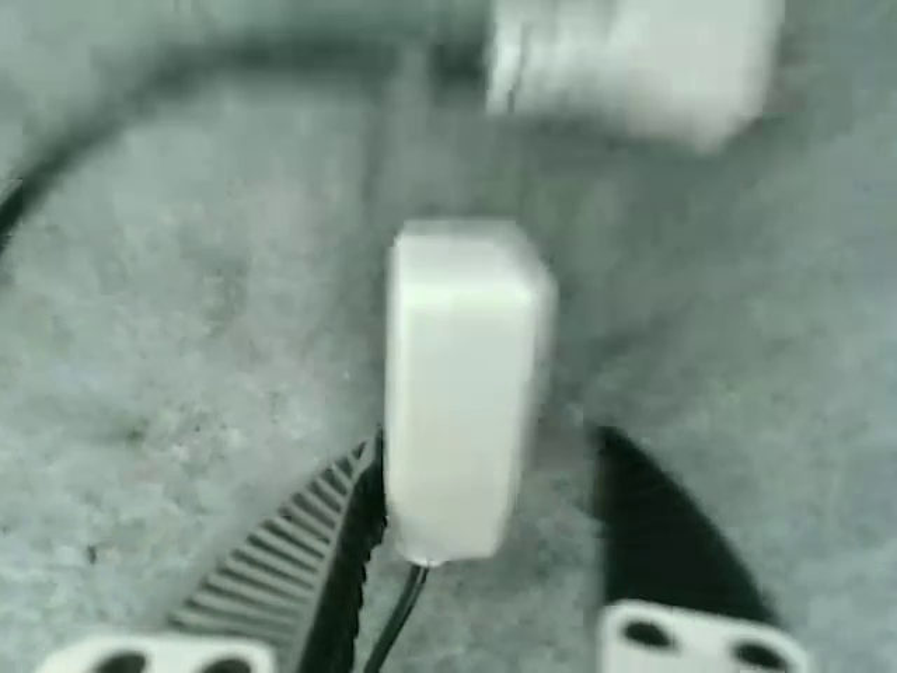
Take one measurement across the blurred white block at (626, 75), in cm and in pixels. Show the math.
Real size ≈ 4.8 cm
Endpoints: (487, 75), (771, 75)
Size in pixels = 771 − 487 = 284 px
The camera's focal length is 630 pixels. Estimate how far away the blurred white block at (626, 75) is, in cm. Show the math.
Distance from the camera = focal length × real size / size in pixels = 630 × 4.8 / 284 = 10.6 cm
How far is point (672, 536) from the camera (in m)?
0.09
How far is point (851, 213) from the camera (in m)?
0.12
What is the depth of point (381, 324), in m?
0.12
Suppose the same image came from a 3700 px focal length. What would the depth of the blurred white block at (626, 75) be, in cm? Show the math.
Distance from the camera = focal length × real size / size in pixels = 3700 × 4.8 / 284 = 62.5 cm
